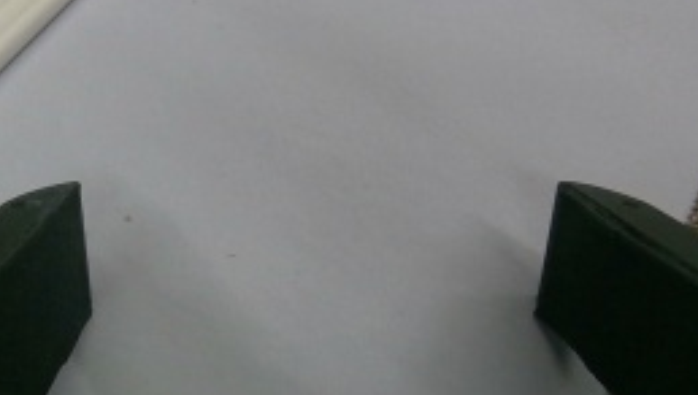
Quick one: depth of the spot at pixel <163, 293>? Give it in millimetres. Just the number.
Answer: 100
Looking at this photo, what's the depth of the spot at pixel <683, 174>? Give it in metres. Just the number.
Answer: 0.12
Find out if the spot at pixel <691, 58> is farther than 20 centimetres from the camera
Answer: no
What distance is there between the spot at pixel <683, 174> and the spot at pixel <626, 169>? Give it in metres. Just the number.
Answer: 0.01
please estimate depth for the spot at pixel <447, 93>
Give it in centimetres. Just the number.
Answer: 13
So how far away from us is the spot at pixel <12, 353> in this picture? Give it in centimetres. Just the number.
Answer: 6
